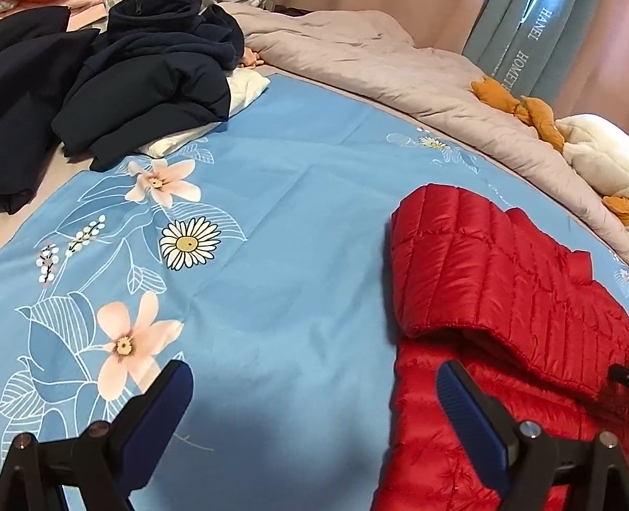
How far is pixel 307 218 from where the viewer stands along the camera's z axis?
0.326 m

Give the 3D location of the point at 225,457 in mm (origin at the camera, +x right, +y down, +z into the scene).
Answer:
(-58, 129, 165)

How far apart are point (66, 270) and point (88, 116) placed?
8.65 inches

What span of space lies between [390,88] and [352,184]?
359 mm

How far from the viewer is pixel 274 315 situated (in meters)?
0.243

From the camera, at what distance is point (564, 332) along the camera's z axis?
0.744 ft

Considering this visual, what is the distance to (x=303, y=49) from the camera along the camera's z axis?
612 mm

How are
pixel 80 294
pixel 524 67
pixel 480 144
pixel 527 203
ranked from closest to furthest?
pixel 80 294
pixel 527 203
pixel 480 144
pixel 524 67

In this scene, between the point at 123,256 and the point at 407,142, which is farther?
the point at 407,142

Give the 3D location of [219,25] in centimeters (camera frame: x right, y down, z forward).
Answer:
(-20.9, -51.6, 53.3)

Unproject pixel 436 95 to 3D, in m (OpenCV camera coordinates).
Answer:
(0.268, -0.363, 0.596)

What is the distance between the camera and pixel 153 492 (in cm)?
13.6

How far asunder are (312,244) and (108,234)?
0.204 metres

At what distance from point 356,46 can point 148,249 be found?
0.869m

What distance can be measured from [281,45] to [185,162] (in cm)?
46.2

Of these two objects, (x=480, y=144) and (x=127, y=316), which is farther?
(x=480, y=144)

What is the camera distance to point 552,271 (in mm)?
267

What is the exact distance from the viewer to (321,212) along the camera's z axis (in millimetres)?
337

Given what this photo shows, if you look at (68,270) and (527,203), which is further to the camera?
(527,203)

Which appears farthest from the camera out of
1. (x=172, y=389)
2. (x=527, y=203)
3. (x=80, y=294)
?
(x=527, y=203)

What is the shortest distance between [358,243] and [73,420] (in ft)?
0.991

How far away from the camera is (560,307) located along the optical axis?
241 millimetres

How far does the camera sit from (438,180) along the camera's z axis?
447mm
